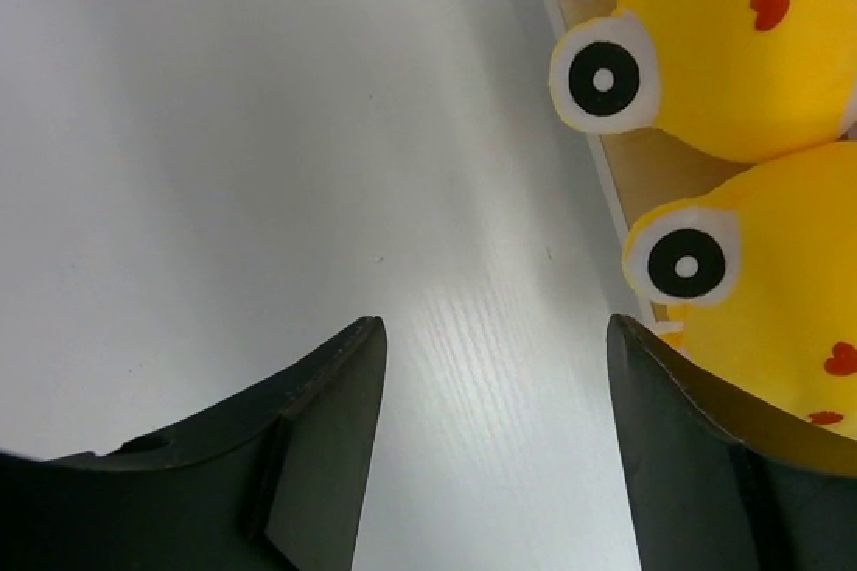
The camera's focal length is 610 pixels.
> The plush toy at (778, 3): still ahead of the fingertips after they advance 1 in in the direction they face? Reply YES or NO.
YES
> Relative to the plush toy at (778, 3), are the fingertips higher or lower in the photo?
lower
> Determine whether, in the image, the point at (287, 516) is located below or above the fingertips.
below
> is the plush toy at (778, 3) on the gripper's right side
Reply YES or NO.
YES
